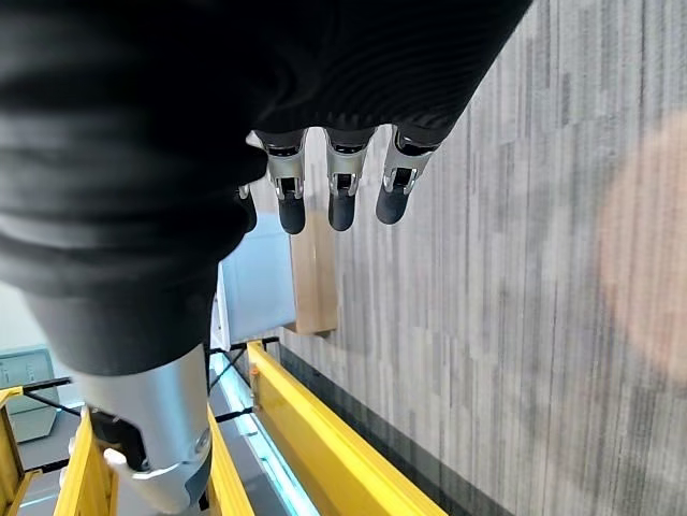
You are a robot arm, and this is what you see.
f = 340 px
(1) I want to know how far the surface at (x=628, y=456) is from the surface at (x=334, y=257). No need to be exact.
Solution: Around 800 millimeters
(2) What is the distance between the surface at (x=452, y=87) and the surface at (x=633, y=68), measured point to point? No need to be exact.
Solution: Around 474 millimeters
(3) Determine whether the surface at (x=402, y=432) is positioned farther from the camera than the surface at (x=681, y=165).
Solution: Yes
(4) Can you measure the surface at (x=402, y=432) to the surface at (x=681, y=165)? No need to be exact.
Solution: Around 848 millimeters
(5) Figure out whether the surface at (x=633, y=68) or the surface at (x=115, y=444) is nearer the camera.
Solution: The surface at (x=115, y=444)
(6) Given the surface at (x=452, y=87) and the surface at (x=334, y=257), return the one closer to the camera.
Solution: The surface at (x=452, y=87)
(7) Would you say the surface at (x=628, y=456) sits under 1000 millimeters away from the camera?
Solution: Yes
